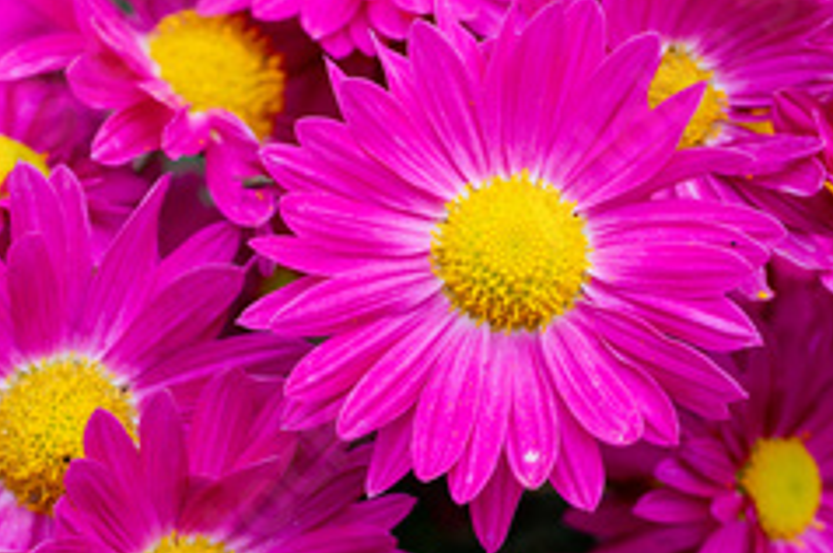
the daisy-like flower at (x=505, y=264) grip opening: 5 cm
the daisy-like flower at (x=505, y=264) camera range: 28 cm
